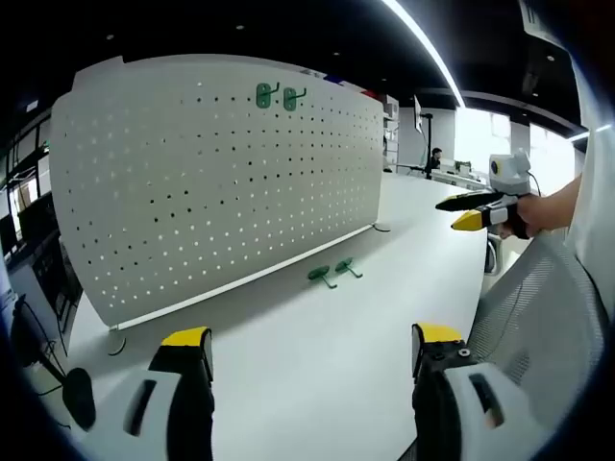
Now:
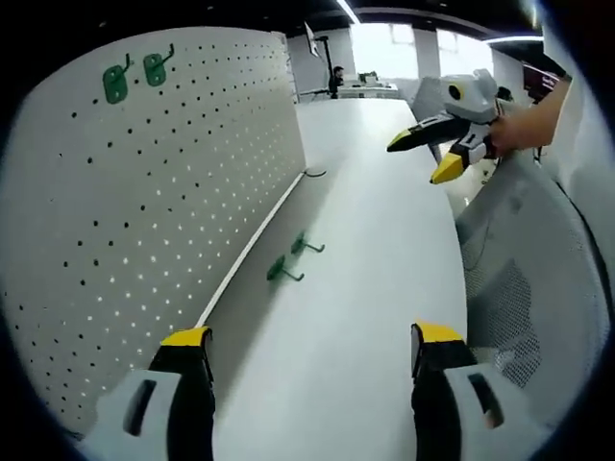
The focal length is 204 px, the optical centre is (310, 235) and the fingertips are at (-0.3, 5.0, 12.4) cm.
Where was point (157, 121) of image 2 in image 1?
[281, 134]
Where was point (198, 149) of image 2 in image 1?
[300, 166]
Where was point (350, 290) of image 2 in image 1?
[366, 309]
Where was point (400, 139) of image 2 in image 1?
[447, 200]
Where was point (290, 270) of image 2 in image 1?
[328, 279]
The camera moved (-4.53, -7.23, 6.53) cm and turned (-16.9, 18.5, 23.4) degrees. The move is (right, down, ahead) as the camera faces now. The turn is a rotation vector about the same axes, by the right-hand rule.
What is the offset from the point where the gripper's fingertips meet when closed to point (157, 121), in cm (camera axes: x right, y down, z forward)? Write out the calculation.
Match in image 1: (281, 134)
Lens distortion: too large to triangulate
Estimated depth ≈ 14.4 cm
Right of the camera ≈ -16.3 cm
Down from the camera ≈ -12.1 cm
Offset = (right, down, depth) - fingertips = (-16.3, -12.1, 14.4) - (-0.3, 5.0, 12.4) = (-16.0, -17.1, 2.0) cm
Would the fingertips close on that exact spot? no
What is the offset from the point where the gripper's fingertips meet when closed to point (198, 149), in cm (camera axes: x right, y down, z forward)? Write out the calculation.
Match in image 1: (300, 166)
Lens distortion: too large to triangulate
Estimated depth ≈ 21.1 cm
Right of the camera ≈ -14.0 cm
Down from the camera ≈ -10.8 cm
Offset = (right, down, depth) - fingertips = (-14.0, -10.8, 21.1) - (-0.3, 5.0, 12.4) = (-13.7, -15.8, 8.7) cm
Would the fingertips close on that exact spot? no
